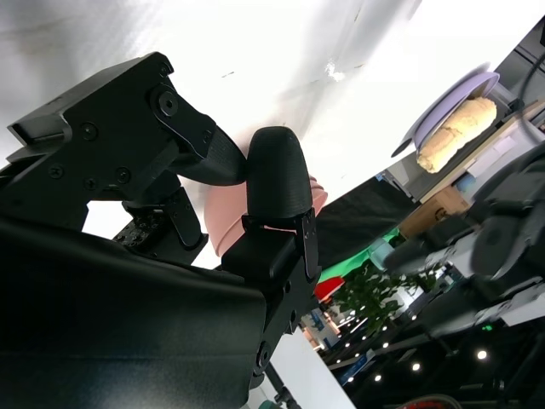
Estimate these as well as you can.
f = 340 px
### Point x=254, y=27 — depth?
Roughly 204 mm.

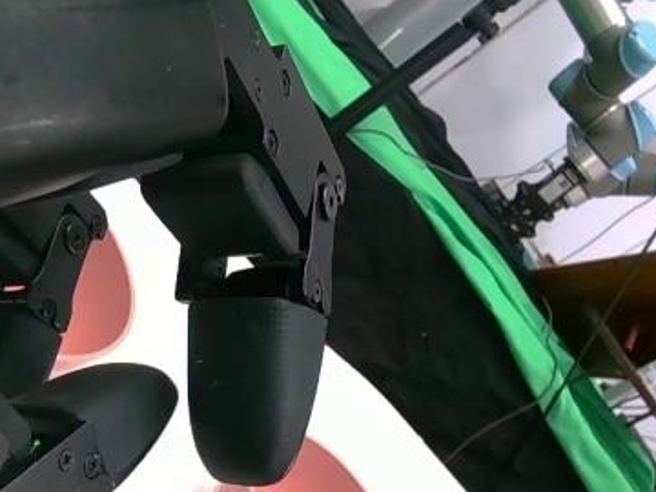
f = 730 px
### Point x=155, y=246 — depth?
Roughly 474 mm.

